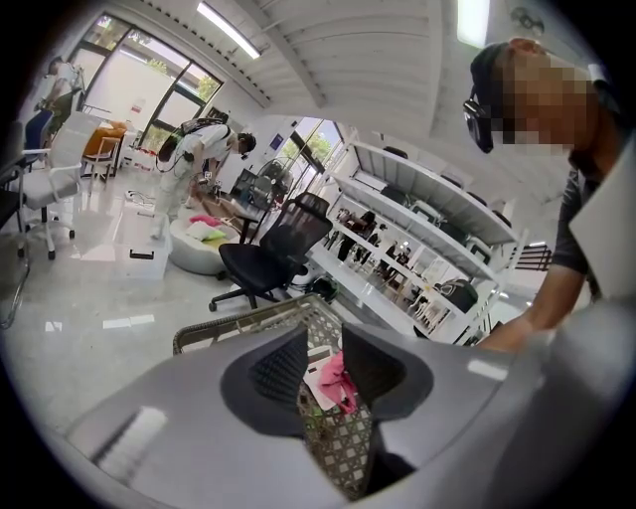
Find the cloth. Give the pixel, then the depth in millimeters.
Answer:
(339, 379), 300 millimeters

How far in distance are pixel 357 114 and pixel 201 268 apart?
2.992 meters

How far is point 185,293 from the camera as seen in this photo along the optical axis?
90.0 centimetres

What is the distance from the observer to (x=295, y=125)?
12.743ft

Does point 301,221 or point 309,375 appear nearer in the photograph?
point 309,375

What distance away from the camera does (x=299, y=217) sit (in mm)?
1338

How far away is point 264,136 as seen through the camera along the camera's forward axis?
3.388 m

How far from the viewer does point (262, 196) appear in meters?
3.119

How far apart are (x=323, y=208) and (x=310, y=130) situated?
17.593 feet

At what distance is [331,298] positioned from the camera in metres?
1.607

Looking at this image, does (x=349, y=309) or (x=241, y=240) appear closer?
(x=241, y=240)

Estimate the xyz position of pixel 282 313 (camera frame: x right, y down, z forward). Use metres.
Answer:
(-0.136, 0.217, 0.497)

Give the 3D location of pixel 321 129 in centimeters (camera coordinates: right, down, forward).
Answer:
(1.1, -493.4, 503.6)

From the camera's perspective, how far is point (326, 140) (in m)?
5.659

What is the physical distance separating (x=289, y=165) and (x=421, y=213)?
493.6cm

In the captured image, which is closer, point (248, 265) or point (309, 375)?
point (309, 375)

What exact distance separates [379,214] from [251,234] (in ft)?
6.638

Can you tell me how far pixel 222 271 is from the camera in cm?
128.8
